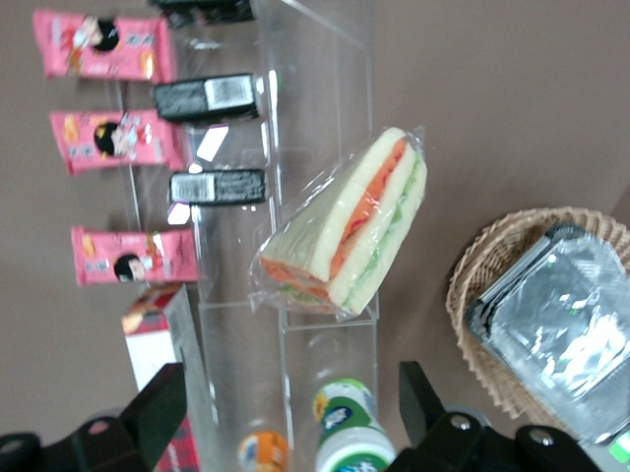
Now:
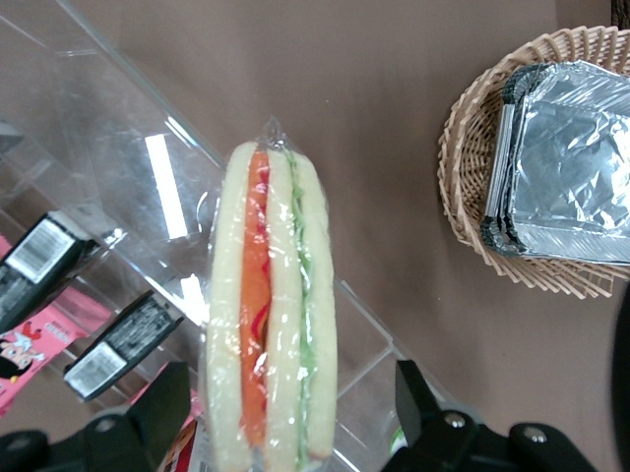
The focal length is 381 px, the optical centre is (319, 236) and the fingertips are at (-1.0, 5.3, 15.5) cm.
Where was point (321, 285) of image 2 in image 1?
[401, 230]
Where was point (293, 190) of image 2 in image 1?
[411, 175]
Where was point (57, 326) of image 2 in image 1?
[160, 145]
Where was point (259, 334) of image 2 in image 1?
[352, 231]
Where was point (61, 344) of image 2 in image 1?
[152, 159]
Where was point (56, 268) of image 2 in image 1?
[226, 110]
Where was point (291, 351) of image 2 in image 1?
[372, 247]
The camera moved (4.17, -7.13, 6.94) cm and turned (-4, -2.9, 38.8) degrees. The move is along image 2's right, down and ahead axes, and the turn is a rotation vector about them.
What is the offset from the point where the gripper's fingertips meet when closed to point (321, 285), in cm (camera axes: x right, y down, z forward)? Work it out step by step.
Same point in image 1: (401, 230)
Lens distortion: small
Corrected for the turn = (401, 230) rotated by (4, 2.9, -38.8) degrees = (390, 148)
Shift in y = 148 - 285 = -137 px
Pixels from centre = 148 - 236 = -88 px
Depth = (focal length * move down - pixels from centre * move ahead) / shift = (381 * (-7.13) - (-88) * 6.94) / (-137) = (-2716.53 - (-610.72)) / (-137) = -2105.81 / (-137) = 15.4 cm
Right of the camera = (x - centre x) * depth / focal length = (321 - 319) * 15.4 / 381 = 0.1 cm
Down from the camera = (y - centre y) * depth / focal length = (285 - 236) * 15.4 / 381 = 2.0 cm
Offset = (right, down, depth) - fingertips = (0.1, 2.0, 15.4) - (-1.0, 5.3, 15.5) = (1.1, -3.3, -0.1) cm
If I closed now, would that point be between the fingertips? no
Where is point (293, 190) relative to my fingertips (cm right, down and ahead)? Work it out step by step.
Same point in image 1: (411, 175)
Lens distortion: small
Corrected for the turn = (411, 175) rotated by (4, 2.9, -38.8) degrees = (363, 96)
Shift in y = 96 - 190 = -94 px
Pixels from centre = 96 - 236 = -140 px
Depth = (focal length * move down - pixels from centre * move ahead) / shift = (381 * (-7.13) - (-140) * 6.94) / (-94) = (-2716.53 - (-971.6)) / (-94) = -1744.93 / (-94) = 18.6 cm
Right of the camera = (x - centre x) * depth / focal length = (293 - 319) * 18.6 / 381 = -1.3 cm
Down from the camera = (y - centre y) * depth / focal length = (190 - 236) * 18.6 / 381 = -2.2 cm
Offset = (right, down, depth) - fingertips = (-1.3, -2.2, 18.6) - (-1.0, 5.3, 15.5) = (-0.3, -7.5, 3.1) cm
If I closed now, would that point be between the fingertips? no
